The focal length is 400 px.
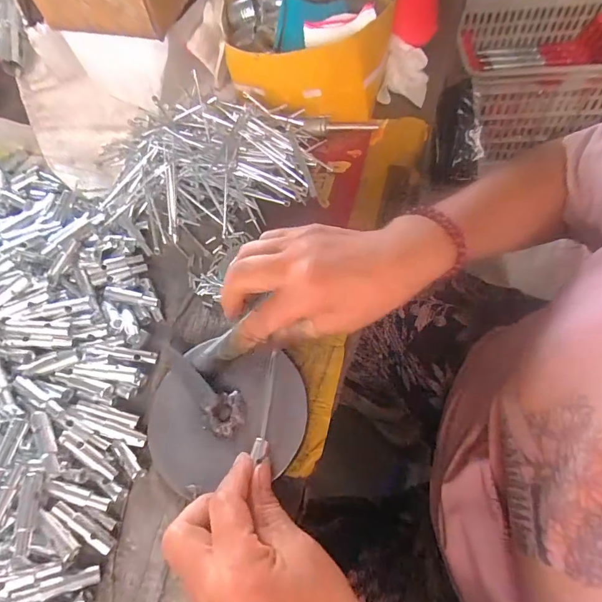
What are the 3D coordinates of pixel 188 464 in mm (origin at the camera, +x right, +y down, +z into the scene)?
(-86, 124, 308)

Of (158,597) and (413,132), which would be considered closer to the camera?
(158,597)

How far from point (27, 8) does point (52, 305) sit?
401 mm

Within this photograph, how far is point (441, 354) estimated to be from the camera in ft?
1.609

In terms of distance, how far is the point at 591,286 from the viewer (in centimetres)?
27.9

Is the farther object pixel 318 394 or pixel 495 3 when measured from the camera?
pixel 495 3

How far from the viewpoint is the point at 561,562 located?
0.809 feet

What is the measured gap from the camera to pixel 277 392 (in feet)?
1.051

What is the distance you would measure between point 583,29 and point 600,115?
29.6cm

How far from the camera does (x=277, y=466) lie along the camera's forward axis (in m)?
0.295

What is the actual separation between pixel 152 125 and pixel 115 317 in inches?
8.18

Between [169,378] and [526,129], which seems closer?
[169,378]

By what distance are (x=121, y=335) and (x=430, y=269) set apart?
0.888 feet

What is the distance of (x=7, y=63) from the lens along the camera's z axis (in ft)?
1.840

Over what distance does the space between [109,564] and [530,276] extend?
566 mm

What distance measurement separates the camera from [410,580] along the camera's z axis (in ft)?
1.257

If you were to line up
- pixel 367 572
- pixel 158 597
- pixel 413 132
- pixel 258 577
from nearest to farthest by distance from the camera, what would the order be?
pixel 258 577 → pixel 158 597 → pixel 367 572 → pixel 413 132

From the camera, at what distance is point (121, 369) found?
13.08 inches

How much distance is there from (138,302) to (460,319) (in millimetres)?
366

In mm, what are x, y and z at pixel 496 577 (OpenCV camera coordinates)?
(162, 229, 328)

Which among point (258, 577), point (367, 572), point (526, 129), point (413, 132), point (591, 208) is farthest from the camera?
point (526, 129)

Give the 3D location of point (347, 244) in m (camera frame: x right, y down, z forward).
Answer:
(0.035, -0.043, 0.299)

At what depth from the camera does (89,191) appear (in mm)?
454
